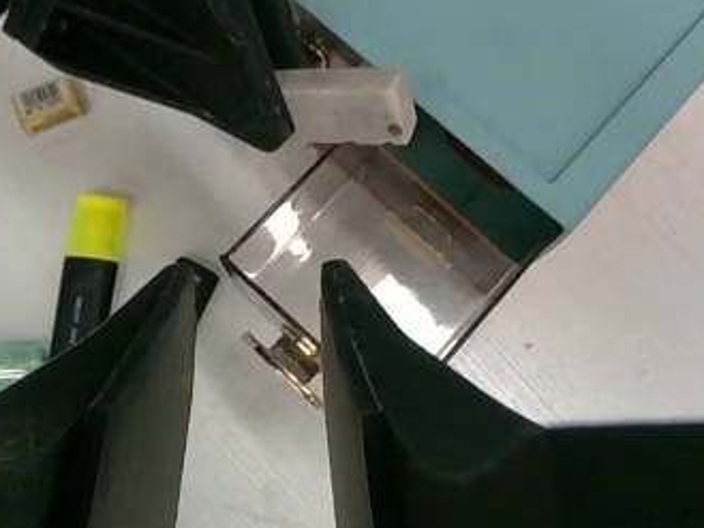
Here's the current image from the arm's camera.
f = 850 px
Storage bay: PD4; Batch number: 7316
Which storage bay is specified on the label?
Bay PD4
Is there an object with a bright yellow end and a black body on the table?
Yes, an object with a yellow end and a black body is lying on the table.
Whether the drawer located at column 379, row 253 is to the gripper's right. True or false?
True
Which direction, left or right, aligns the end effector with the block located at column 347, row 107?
Right
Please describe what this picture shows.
The picture shows dark gripper parts above a light-coloured surface, with a light blue unit whose clear drawer is pulled open, a pale block above the drawer, and several small items to the left.
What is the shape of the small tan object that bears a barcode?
A rectangular block
